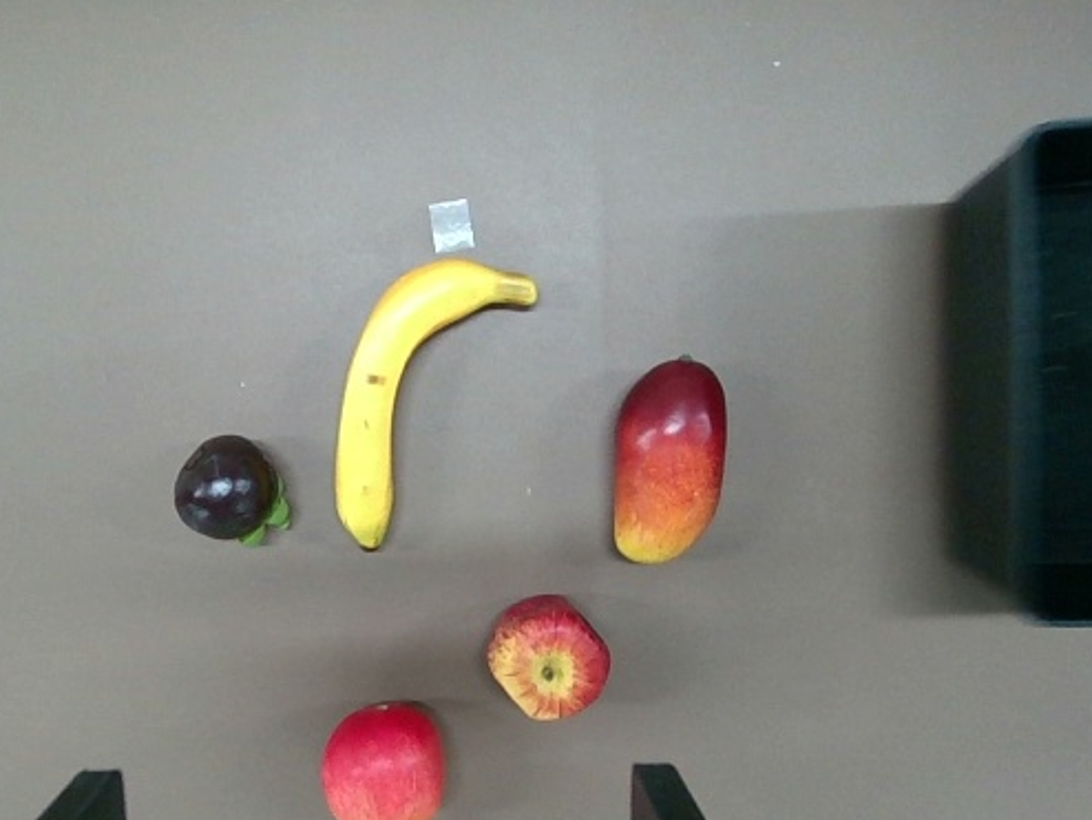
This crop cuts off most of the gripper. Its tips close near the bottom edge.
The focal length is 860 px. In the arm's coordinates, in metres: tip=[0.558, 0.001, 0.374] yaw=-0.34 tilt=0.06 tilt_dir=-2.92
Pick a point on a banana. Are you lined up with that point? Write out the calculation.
Banana: at (447, 288)
Going straight down, the gripper lands at: (452, 489)
Error right in the image ≈ 0.002 m
Error up in the image ≈ 0.121 m
Image right, in the arm's axes = (cos(yaw), sin(yaw)) = (cos(-0.34), sin(-0.34)) = (0.943, -0.333)
Image up, in the arm's axes = (-sin(yaw), cos(yaw)) = (0.333, 0.943)
Move = error right · image right + error up · image up = 0.002 · (0.943, -0.333) + 0.121 · (0.333, 0.943) = (0.042, 0.113) m
Goal = tip + move = (0.558, 0.001) + (0.042, 0.113) = (0.600, 0.114) m
Length of the move = √(0.042² + 0.113²) = 0.121 m
Lined up (within 0.02 m)? 0.121 ≥ 0.02, so no
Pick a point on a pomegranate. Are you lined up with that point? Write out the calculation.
Pomegranate: at (383, 757)
Going straight down, the gripper lands at: (452, 489)
Error right in the image ≈ -0.041 m
Error up in the image ≈ -0.148 m
Image right, in the arm's axes = (cos(yaw), sin(yaw)) = (cos(-0.34), sin(-0.34)) = (0.943, -0.333)
Image up, in the arm's axes = (-sin(yaw), cos(yaw)) = (0.333, 0.943)
Move = error right · image right + error up · image up = -0.041 · (0.943, -0.333) + (-0.148) · (0.333, 0.943) = (-0.088, -0.126) m
Goal = tip + move = (0.558, 0.001) + (-0.088, -0.126) = (0.470, -0.125) m
Length of the move = √((-0.088)² + (-0.126)²) = 0.154 m
Lined up (within 0.02 m)? 0.154 ≥ 0.02, so no
